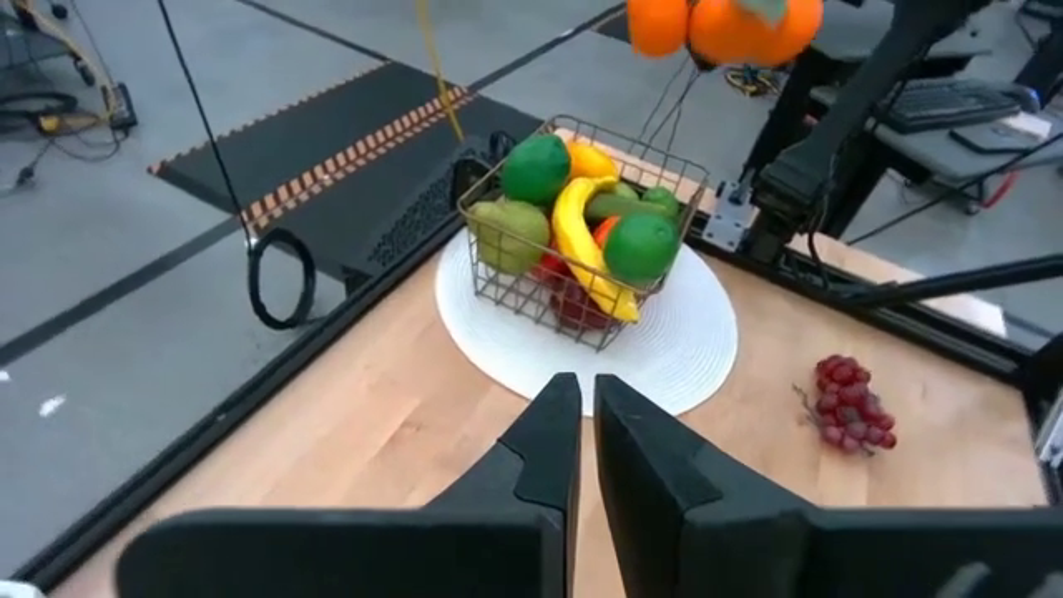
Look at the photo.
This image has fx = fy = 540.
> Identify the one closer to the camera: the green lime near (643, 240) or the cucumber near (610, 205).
the green lime
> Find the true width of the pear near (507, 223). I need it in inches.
3.2 in
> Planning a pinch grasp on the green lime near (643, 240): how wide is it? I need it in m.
0.060 m
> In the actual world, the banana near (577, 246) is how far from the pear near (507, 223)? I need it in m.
0.076 m
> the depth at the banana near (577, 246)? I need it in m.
0.556 m
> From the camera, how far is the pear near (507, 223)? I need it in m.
0.547 m
